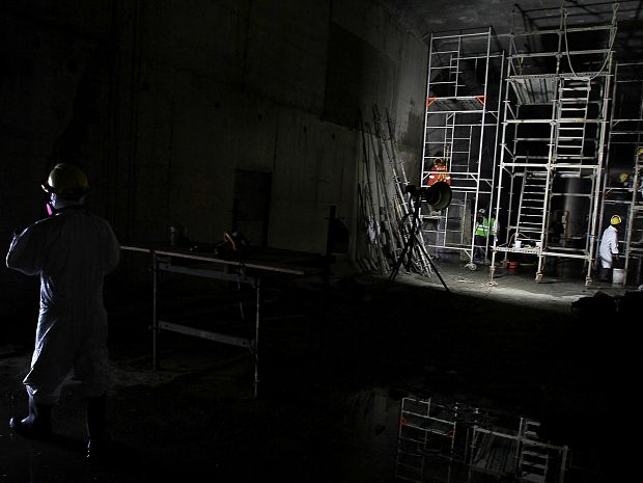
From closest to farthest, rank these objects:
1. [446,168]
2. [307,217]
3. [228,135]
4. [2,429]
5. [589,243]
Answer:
[2,429], [228,135], [307,217], [589,243], [446,168]

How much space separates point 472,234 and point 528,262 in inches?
82.0

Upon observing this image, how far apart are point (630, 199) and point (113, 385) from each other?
16.0 meters

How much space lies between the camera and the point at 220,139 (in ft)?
26.1

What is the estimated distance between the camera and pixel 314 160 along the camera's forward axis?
34.1 ft

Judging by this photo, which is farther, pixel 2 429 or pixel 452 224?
pixel 452 224

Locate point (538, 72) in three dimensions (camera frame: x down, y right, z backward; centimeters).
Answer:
(-583, 748, -1628)

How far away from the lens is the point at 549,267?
1512 centimetres

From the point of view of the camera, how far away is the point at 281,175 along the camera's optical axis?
31.1ft

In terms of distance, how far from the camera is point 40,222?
9.92ft

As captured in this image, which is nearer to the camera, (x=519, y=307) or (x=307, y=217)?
(x=519, y=307)

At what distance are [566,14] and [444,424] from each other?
12498mm

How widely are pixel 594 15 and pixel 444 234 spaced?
7.29 meters

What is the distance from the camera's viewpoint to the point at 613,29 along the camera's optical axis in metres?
11.2

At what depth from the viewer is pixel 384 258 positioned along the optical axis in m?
12.3

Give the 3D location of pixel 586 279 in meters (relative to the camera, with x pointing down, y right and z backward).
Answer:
(0.99, 6.85, -12.32)

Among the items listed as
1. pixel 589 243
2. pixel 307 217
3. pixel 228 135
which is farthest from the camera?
pixel 589 243

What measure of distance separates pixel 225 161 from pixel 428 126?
34.1 feet

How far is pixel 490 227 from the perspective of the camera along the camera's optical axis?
14886mm

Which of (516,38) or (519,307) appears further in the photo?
(516,38)

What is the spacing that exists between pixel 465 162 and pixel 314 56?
826cm

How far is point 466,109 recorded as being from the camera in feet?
50.9

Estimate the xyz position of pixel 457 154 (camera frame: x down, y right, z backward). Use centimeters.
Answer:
(-305, 476, -1657)
